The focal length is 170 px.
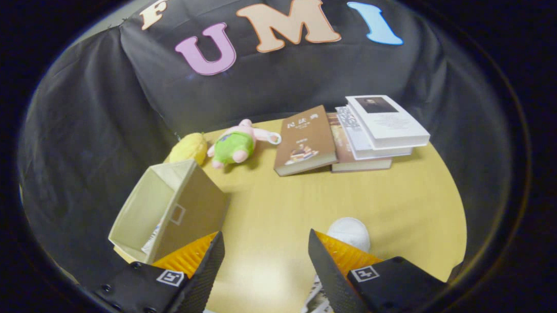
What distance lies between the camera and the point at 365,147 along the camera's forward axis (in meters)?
0.374

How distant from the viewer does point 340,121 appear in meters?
0.536

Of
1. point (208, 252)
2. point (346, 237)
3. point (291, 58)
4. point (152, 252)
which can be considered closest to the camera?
point (208, 252)

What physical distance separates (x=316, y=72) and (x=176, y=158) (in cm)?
72.6

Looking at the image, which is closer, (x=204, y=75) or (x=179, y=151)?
(x=179, y=151)

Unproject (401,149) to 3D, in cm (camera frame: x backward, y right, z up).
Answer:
(-34.6, 31.3, 2.9)

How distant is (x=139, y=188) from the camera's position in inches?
13.47

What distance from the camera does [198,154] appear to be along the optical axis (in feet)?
1.947

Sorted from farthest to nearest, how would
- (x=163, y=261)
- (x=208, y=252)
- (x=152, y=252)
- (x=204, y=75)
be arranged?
(x=204, y=75), (x=152, y=252), (x=208, y=252), (x=163, y=261)

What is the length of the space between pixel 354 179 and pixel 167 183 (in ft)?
1.781

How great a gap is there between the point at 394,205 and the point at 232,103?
88.7 centimetres

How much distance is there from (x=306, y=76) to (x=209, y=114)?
59.6 cm

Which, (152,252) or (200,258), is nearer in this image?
(200,258)

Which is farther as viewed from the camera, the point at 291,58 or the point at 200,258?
the point at 291,58

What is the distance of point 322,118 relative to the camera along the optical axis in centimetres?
52.6

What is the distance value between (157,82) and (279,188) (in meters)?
0.997

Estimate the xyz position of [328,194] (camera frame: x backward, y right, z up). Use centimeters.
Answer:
(-39.0, 12.5, -10.3)

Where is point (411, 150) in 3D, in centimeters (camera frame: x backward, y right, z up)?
(-34.3, 35.3, 2.9)

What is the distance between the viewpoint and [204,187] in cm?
35.9

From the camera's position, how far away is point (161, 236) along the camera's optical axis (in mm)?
204

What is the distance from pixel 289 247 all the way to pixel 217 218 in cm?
20.0

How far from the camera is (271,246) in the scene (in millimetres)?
325

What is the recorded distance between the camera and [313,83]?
2.331 ft
